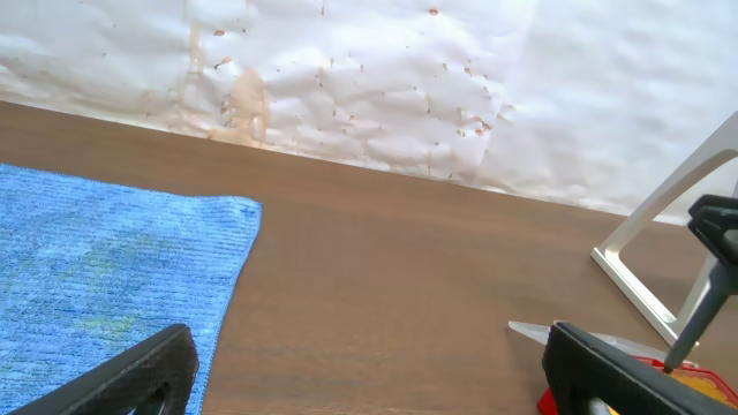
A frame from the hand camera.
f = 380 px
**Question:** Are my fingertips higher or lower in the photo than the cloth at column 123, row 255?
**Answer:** lower

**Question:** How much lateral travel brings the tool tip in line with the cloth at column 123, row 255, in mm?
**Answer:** 224 mm to the left

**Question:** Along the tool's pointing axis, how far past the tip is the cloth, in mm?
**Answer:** around 193 mm

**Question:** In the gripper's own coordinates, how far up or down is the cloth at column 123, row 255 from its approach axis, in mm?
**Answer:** 111 mm down

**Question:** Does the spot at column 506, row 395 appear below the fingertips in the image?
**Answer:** yes

